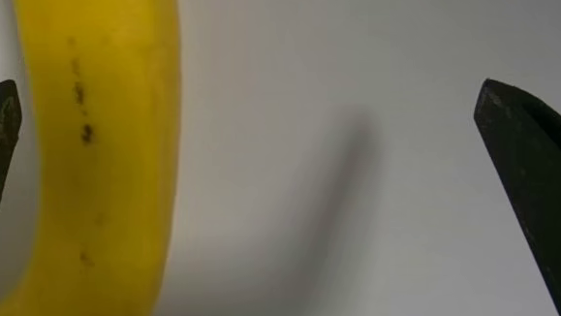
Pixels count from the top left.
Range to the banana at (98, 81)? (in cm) 13 centimeters
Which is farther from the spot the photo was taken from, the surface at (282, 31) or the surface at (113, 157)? The surface at (282, 31)
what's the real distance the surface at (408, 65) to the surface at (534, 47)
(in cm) 3 centimeters
